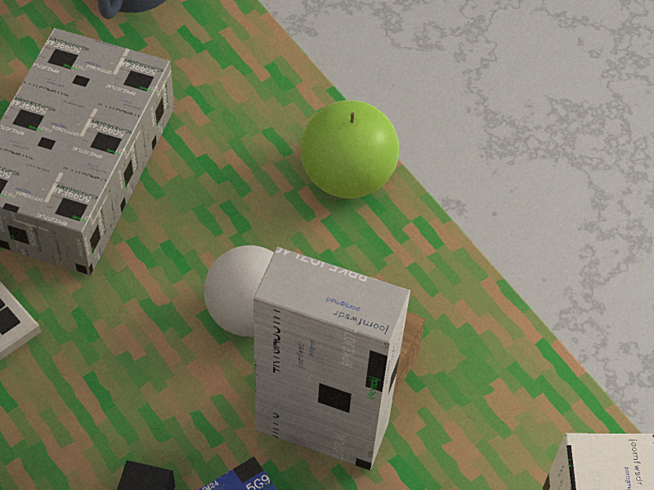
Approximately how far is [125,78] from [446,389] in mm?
345

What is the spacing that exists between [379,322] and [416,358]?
0.208 meters

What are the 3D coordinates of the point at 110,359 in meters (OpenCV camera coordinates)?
(-0.158, 0.084, 1.044)

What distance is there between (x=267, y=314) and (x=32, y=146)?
0.295 meters

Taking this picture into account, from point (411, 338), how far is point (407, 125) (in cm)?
117.0

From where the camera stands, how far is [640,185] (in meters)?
2.097

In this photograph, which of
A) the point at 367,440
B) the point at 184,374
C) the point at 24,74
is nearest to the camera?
the point at 367,440

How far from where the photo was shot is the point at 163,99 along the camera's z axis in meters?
1.129

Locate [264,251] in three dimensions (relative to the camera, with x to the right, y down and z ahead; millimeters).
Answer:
(-45, 4, 1029)

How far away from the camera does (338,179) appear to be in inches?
42.59

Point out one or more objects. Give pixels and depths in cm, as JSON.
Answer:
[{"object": "box", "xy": [78, 146], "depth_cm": 107.0}]

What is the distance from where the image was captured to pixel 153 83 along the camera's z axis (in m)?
1.104

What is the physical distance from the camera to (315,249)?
1.101 m

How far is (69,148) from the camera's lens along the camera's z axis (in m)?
1.069

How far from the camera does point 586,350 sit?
6.385 ft

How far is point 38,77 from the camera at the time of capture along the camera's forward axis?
1.103m

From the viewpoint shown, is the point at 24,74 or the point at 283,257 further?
the point at 24,74

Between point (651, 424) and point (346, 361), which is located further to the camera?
point (651, 424)
